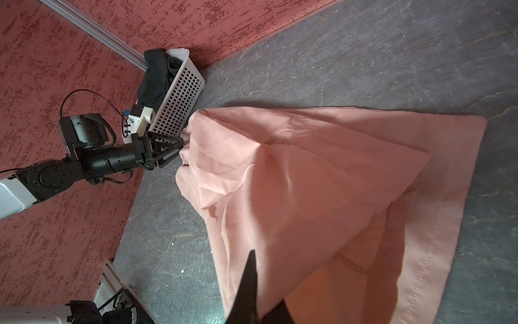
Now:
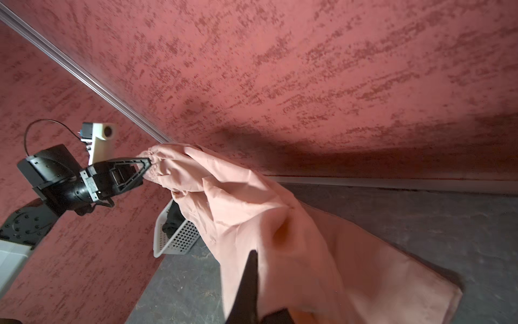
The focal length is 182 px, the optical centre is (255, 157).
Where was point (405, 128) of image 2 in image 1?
out of view
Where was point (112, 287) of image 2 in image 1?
[94, 210]
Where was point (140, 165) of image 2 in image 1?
moved
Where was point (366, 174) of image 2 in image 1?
out of view
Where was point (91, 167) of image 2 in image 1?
moved
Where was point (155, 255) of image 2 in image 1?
hidden
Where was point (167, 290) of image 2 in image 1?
[160, 188]
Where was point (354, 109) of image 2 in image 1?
out of view
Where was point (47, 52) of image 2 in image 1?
out of view
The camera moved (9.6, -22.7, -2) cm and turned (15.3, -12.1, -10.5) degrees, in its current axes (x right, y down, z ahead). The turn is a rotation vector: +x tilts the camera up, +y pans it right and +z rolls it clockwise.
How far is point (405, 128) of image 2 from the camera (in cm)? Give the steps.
Same point in image 1: out of view, so can't triangulate
Depth ≈ 28.1 cm
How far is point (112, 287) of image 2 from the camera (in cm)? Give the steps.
Same point in image 1: (94, 210)
Lens distortion: small, but non-square pixels can throw off triangulation
Depth ≈ 73.1 cm
